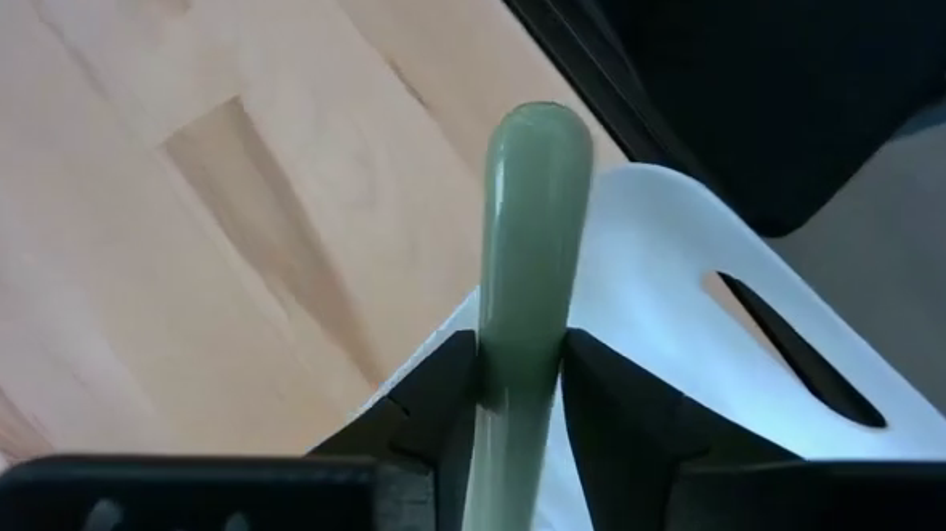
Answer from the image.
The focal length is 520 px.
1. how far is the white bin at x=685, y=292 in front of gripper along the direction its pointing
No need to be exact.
roughly 0.07 meters
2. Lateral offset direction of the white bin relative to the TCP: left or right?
right
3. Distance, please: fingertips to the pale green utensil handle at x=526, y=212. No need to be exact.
roughly 0.04 meters
